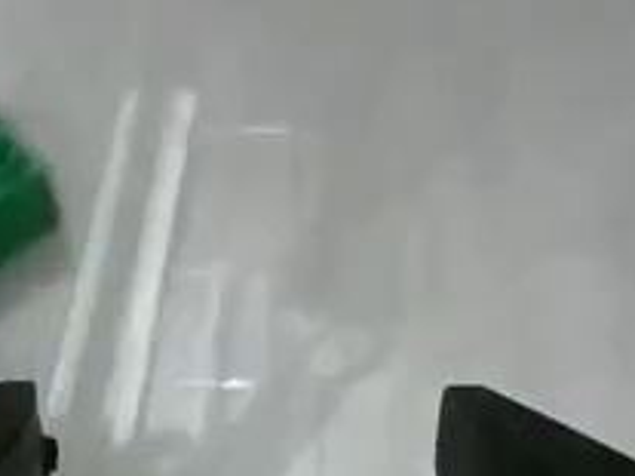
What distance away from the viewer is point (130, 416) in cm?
21.1

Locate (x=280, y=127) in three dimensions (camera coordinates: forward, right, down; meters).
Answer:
(0.269, -0.011, -0.029)

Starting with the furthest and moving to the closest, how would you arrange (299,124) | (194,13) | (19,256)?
1. (194,13)
2. (299,124)
3. (19,256)

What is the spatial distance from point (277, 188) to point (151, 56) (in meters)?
0.067

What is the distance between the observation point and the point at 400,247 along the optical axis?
24.1 cm

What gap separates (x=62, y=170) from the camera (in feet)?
0.852

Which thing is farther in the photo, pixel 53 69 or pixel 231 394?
pixel 53 69

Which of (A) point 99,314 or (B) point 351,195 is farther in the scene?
(B) point 351,195

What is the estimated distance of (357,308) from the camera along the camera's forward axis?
0.230 m

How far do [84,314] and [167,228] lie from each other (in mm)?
32

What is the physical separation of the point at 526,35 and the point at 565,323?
0.323 ft

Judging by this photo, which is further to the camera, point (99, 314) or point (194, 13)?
point (194, 13)

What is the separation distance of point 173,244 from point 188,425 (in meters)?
0.052

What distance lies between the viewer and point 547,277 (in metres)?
0.235

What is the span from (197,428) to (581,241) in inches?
3.89

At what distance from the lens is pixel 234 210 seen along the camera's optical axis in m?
0.250

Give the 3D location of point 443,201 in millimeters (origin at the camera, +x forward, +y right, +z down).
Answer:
(251, 29, -9)

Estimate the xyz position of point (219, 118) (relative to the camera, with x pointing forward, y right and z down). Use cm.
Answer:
(27.2, -2.8, -3.3)

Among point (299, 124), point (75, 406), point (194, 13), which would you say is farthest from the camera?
point (194, 13)

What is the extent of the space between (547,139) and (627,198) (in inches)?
0.99

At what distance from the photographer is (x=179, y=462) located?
203mm

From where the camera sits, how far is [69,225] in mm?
247

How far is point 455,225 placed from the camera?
24.6 cm
